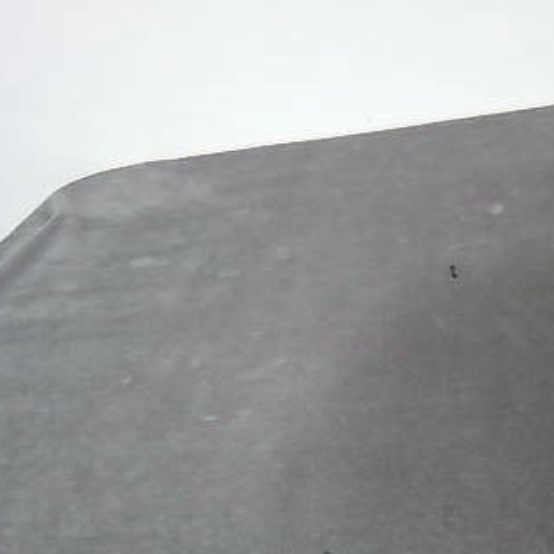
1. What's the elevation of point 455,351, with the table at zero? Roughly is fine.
0 cm
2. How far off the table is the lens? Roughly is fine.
22 cm
